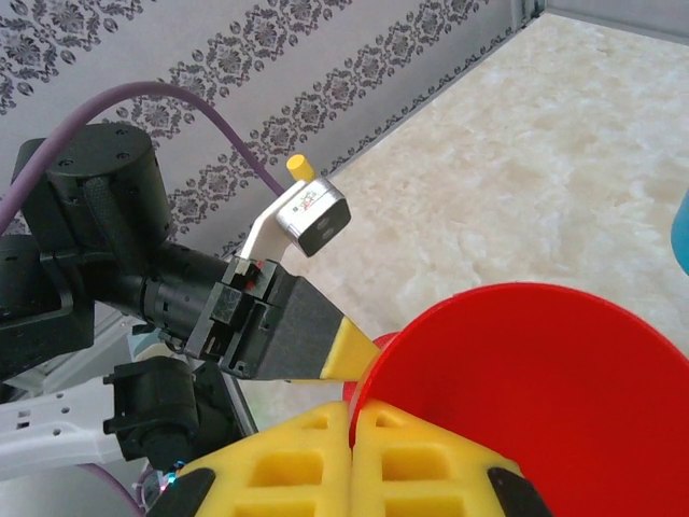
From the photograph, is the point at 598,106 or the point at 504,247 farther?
the point at 598,106

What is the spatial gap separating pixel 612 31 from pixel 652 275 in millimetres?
400

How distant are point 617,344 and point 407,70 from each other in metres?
0.686

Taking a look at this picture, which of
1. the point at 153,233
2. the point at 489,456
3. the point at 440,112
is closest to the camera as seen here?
the point at 489,456

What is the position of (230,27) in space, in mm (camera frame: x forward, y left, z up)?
(533, 145, 299)

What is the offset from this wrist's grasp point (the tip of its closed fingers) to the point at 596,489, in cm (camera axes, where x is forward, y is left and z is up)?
(2.1, -6.8, -2.7)

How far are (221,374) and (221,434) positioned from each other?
0.322ft

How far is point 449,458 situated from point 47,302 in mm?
255

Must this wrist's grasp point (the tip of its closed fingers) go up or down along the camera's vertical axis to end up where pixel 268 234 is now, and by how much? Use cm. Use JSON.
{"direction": "up", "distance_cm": 5.3}

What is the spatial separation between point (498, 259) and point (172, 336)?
0.351m

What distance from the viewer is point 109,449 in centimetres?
35.6

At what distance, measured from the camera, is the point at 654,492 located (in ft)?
0.336

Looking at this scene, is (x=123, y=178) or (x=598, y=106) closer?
(x=123, y=178)

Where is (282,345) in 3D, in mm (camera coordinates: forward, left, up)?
(218, 32, -42)

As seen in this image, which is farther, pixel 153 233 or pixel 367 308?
pixel 367 308

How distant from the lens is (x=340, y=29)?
1.985ft

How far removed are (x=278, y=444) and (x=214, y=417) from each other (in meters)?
0.426

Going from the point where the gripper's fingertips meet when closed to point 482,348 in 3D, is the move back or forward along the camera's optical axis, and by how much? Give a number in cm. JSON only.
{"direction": "forward", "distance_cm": 2.7}

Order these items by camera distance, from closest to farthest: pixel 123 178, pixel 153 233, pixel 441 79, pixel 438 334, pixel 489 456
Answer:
pixel 489 456, pixel 438 334, pixel 123 178, pixel 153 233, pixel 441 79

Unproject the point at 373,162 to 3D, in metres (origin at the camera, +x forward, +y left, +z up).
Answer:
(0.644, -0.043, 0.153)

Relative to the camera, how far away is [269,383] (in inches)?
19.73

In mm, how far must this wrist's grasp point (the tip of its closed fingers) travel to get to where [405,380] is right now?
29

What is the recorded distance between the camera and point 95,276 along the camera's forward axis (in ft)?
0.853

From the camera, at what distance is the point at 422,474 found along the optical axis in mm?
72

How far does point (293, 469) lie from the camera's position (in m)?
0.072

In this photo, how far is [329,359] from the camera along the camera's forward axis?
21.4cm

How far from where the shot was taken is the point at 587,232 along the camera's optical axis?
17.61 inches
